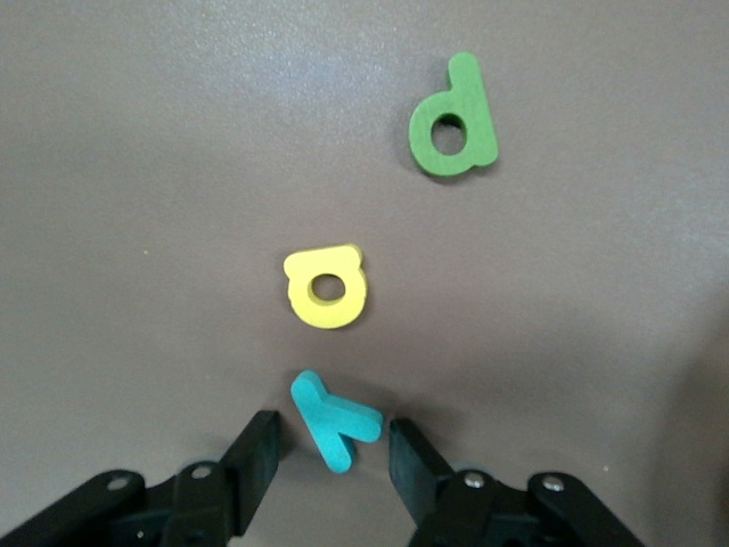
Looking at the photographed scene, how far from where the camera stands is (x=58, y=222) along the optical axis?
0.495ft

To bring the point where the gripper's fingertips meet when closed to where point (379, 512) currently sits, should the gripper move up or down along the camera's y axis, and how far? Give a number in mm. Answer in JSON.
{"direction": "down", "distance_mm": 24}

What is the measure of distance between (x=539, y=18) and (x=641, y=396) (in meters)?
0.121

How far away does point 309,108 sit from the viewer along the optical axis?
13.8 centimetres

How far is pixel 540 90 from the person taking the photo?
5.17 inches

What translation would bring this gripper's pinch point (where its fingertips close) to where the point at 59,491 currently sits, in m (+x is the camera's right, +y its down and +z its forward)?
(-0.106, 0.022, 0.002)

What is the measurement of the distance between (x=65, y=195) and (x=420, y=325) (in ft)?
0.422

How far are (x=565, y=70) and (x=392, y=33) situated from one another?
5.3cm

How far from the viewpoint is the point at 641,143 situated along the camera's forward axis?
0.428 ft

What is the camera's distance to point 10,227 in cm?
15.3

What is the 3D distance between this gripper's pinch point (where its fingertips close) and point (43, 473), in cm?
11.3

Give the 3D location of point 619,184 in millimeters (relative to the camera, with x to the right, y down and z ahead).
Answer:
(76, -28, 133)

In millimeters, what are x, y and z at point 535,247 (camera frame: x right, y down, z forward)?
(53, -9, 138)

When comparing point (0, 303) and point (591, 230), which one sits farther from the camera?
point (0, 303)

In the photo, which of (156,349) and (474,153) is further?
(156,349)

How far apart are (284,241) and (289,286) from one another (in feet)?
0.053

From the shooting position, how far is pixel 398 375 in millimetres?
147

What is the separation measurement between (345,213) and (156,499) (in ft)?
0.310

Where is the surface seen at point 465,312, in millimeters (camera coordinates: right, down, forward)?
(32, 12, 142)

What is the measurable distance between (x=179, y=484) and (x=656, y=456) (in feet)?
0.478

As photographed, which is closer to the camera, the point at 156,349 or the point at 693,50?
the point at 693,50

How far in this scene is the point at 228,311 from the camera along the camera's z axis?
15.0cm

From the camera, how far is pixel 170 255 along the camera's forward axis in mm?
149

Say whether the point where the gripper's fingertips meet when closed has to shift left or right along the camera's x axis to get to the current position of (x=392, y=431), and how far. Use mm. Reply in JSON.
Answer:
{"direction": "right", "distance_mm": 19}

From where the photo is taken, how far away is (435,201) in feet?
0.454
